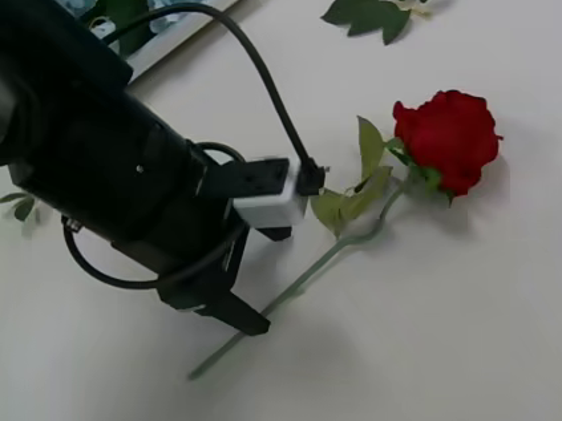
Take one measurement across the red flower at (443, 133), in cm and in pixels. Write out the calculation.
Real size ≈ 6.9 cm
Edge pixels: (413, 174), (471, 96)
Apparent size = √((471 - 413)² + (174 - 96)²) = 97 px
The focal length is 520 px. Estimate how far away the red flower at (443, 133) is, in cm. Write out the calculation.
Distance = focal length × real size / apparent size = 520 × 6.9 / 97 = 37.0 cm
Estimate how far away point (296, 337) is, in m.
0.408
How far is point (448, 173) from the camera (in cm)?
38.5
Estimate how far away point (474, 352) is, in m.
0.349
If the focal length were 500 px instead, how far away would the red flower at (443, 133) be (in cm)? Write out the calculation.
Distance = focal length × real size / apparent size = 500 × 6.9 / 97 = 35.6 cm
